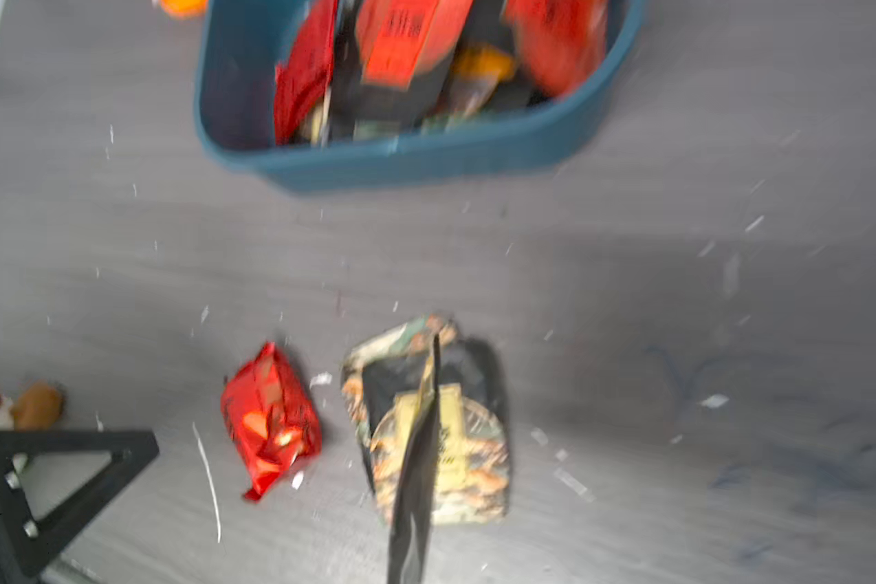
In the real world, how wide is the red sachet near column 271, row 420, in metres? Around 0.051 m
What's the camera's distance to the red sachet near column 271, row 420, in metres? Around 0.270 m
